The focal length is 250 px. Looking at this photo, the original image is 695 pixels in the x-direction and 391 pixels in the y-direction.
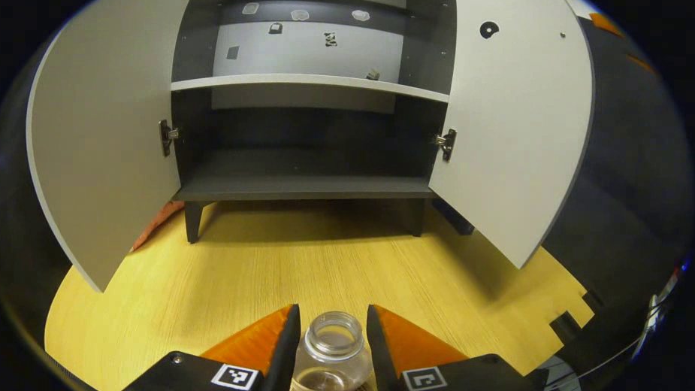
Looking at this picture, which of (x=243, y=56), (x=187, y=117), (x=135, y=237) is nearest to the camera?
(x=135, y=237)

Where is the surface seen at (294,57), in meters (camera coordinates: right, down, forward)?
(-0.120, -0.377, 0.478)

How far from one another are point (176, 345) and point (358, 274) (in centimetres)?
29.4

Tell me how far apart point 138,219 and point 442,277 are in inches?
17.48

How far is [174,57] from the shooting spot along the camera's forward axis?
23.9cm

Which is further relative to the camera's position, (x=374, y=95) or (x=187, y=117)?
(x=374, y=95)

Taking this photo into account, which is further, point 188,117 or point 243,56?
point 243,56

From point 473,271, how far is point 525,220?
20.5 centimetres

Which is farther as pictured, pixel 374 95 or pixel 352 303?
pixel 374 95

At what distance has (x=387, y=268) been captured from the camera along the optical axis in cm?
36.6

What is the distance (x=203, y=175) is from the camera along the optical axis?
36.9cm

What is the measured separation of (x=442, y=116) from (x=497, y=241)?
0.246 meters

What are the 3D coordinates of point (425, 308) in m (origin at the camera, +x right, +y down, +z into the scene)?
(0.114, 0.181, 0.294)

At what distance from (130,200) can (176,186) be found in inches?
4.71

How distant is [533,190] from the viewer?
0.652 ft

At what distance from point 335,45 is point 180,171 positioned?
1.547 ft

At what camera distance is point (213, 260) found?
13.41 inches

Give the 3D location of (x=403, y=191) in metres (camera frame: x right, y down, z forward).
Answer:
(0.091, -0.008, 0.380)

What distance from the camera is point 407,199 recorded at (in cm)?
44.5

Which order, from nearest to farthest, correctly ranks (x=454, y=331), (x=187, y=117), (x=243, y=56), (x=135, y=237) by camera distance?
(x=135, y=237)
(x=454, y=331)
(x=187, y=117)
(x=243, y=56)

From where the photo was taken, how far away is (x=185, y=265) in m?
0.320

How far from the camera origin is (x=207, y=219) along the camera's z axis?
0.438 metres

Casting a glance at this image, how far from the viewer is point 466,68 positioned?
0.293 meters
